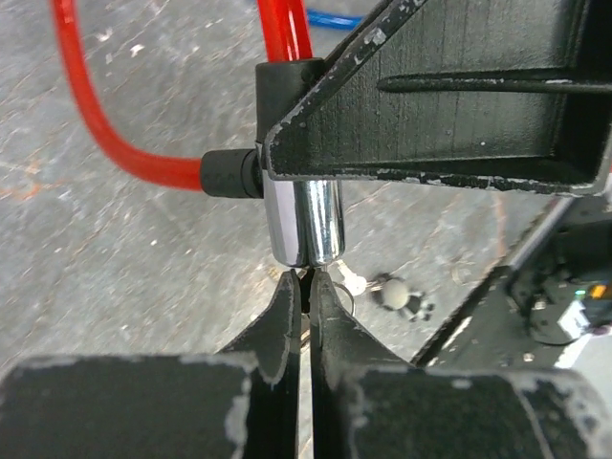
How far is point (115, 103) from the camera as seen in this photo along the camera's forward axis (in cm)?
31.8

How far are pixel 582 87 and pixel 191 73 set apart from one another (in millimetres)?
314

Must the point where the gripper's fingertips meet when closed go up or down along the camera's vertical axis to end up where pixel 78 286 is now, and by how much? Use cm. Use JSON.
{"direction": "down", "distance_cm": 2.1}

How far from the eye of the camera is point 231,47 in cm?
35.8

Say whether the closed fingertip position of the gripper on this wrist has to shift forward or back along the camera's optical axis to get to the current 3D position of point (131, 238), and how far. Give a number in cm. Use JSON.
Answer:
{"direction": "forward", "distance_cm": 15.8}

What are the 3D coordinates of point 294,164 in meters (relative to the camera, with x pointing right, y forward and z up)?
(-0.003, 0.111, 0.017)

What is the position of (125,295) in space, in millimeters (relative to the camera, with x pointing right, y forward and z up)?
(-130, 300, -48)

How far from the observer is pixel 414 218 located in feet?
1.30

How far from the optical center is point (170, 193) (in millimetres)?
322

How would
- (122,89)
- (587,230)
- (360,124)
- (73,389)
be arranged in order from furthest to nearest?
(587,230) > (122,89) > (360,124) > (73,389)

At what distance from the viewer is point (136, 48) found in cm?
33.0

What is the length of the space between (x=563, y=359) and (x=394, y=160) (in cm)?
44.1

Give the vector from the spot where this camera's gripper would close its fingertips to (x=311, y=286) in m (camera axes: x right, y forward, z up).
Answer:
(0.001, -0.022, 0.001)

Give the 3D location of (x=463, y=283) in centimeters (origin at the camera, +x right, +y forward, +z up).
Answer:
(15.6, 40.5, -5.3)

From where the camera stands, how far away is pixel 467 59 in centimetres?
9.5

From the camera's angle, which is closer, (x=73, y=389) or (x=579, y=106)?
(x=73, y=389)

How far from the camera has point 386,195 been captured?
0.39 meters

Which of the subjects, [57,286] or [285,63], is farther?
[57,286]

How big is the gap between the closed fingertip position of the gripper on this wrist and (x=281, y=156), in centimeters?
5.5

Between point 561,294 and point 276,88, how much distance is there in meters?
0.44

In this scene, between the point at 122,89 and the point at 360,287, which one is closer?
the point at 122,89

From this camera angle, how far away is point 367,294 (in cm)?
36.8

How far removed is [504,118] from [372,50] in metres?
0.04

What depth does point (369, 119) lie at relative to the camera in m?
0.10

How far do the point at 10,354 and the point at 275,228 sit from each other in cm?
24.4

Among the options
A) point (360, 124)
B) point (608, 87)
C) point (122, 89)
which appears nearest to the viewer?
point (608, 87)

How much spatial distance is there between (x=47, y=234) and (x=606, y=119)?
318 millimetres
